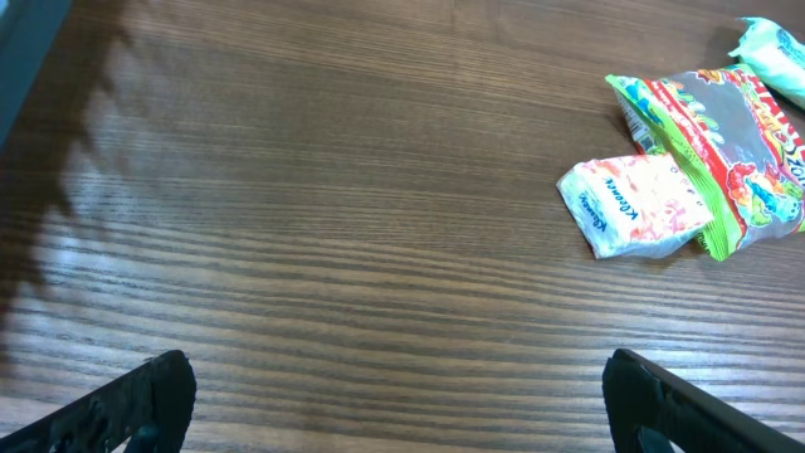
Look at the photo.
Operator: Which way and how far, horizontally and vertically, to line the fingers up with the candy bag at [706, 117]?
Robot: Right by 19.0 centimetres and up by 2.2 centimetres.
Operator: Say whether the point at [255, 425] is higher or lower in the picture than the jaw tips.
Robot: Lower.
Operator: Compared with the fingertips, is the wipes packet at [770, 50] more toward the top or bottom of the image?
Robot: Top.
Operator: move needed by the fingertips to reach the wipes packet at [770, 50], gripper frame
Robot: Right by 29.7 centimetres, up by 5.6 centimetres and forward by 28.8 centimetres.
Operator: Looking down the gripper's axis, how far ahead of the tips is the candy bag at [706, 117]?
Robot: About 18.8 centimetres.
